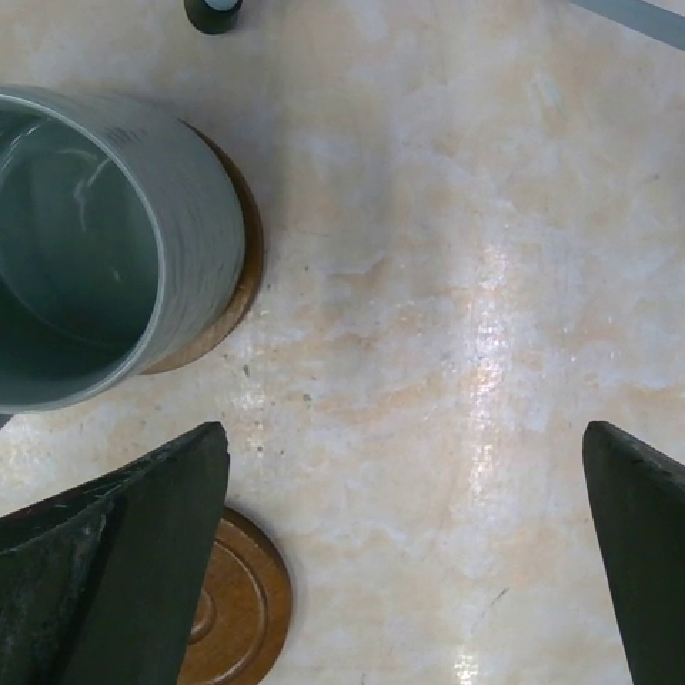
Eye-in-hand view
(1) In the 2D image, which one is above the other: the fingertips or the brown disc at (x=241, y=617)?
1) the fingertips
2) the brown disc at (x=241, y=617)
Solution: 1
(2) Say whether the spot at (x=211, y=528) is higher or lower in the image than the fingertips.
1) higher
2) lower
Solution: 2
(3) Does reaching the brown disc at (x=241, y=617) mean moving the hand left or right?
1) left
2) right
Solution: 1
